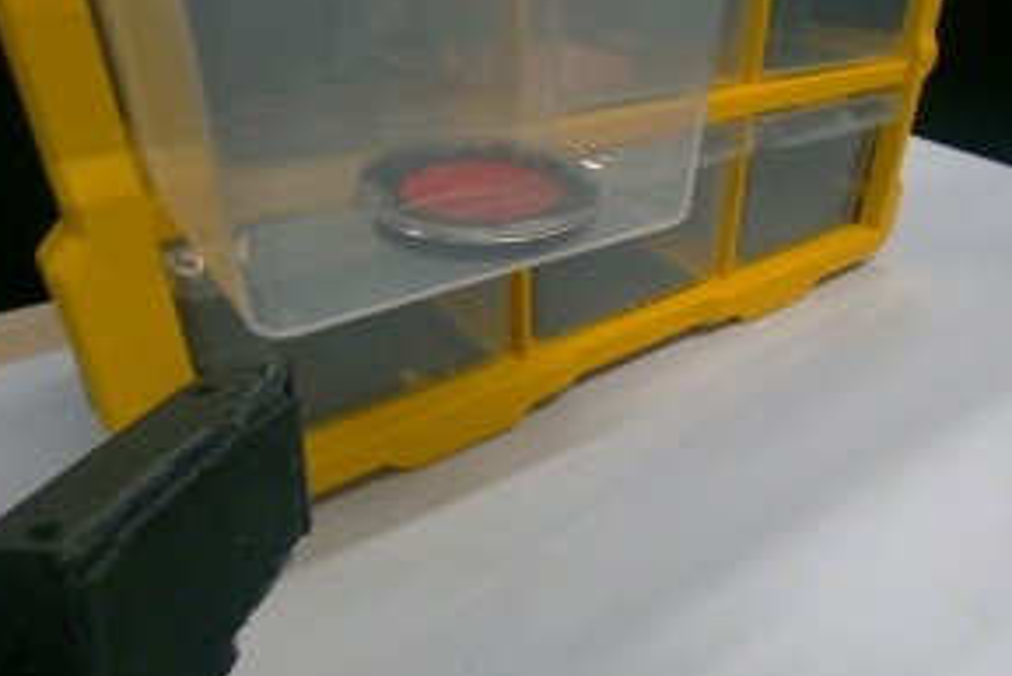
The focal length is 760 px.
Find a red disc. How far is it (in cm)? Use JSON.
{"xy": [463, 190], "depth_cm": 16.1}
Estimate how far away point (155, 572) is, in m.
0.06
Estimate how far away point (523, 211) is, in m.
0.17
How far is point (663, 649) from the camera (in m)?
0.23
